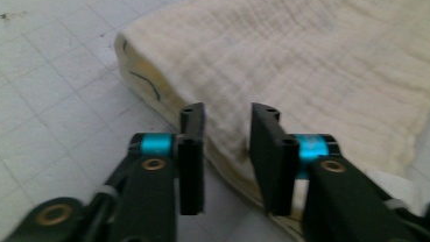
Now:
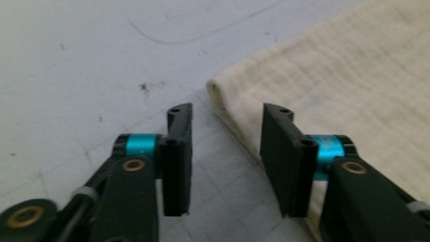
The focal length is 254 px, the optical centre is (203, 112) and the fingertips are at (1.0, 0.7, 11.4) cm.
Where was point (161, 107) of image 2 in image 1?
[22, 31]
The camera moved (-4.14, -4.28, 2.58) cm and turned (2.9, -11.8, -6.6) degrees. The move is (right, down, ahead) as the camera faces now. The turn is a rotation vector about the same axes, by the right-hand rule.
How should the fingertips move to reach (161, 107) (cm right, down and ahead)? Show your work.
Same point in image 1: (22, 31)
Lens distortion: small
Corrected for the turn = (22, 31) rotated by (-2.9, 11.8, 6.6) degrees = (102, 38)
Shift in y = 38 − 107 = -69 px
Pixels from centre = 38 − 112 = -74 px
Depth = (focal length × move down − pixels from centre × move ahead) / shift = (254 × (-4.28) − (-74) × 2.58) / (-69) = (-1087.12 − (-190.92)) / (-69) = -896.2 / (-69) = 13.0 cm
Right of the camera = (x − centre x) × depth / focal length = (161 − 203) × 13.0 / 254 = -2.1 cm
Down from the camera = (y − centre y) × depth / focal length = (107 − 112) × 13.0 / 254 = -0.3 cm
Offset = (right, down, depth) − fingertips = (-2.1, -0.3, 13.0) − (1.0, 0.7, 11.4) = (-3.1, -1.0, 1.6) cm
Between the fingers? no
